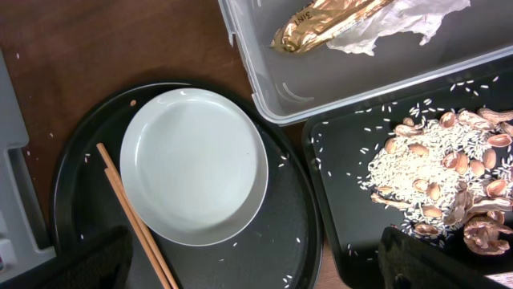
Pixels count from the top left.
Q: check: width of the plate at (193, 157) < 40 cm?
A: Yes.
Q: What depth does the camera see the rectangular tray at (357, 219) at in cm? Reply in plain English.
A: The rectangular tray at (357, 219) lies at roughly 29.0 cm from the camera.
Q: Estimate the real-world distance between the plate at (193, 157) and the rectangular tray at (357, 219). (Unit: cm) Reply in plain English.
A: Between the plate at (193, 157) and the rectangular tray at (357, 219), the distance is 20.4 cm.
